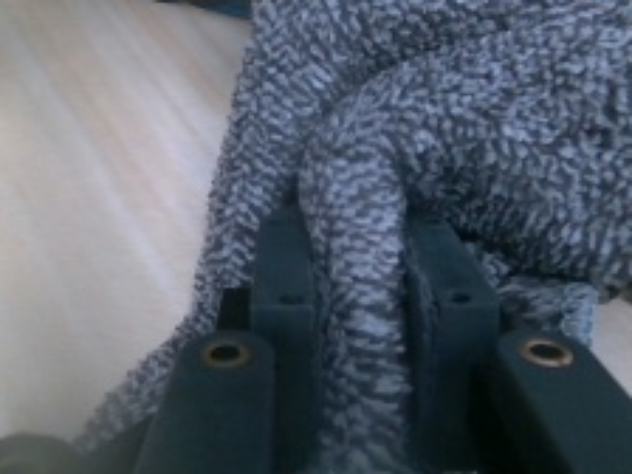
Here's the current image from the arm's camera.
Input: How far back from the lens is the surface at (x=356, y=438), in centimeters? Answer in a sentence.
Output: The depth of the surface at (x=356, y=438) is 7.1 cm.
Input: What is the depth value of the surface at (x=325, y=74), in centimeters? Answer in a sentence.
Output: The camera sees the surface at (x=325, y=74) at a depth of 9.3 cm.
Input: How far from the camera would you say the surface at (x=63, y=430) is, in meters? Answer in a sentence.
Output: The surface at (x=63, y=430) lies at roughly 0.116 m from the camera.
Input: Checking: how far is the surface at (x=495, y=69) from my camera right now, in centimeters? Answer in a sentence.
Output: The distance between the lens and the surface at (x=495, y=69) is 8.1 cm.
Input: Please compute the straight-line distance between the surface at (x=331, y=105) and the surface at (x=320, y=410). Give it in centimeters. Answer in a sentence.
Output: The segment joining the surface at (x=331, y=105) and the surface at (x=320, y=410) has a length of 4.5 cm.
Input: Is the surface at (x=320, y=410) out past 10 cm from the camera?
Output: no
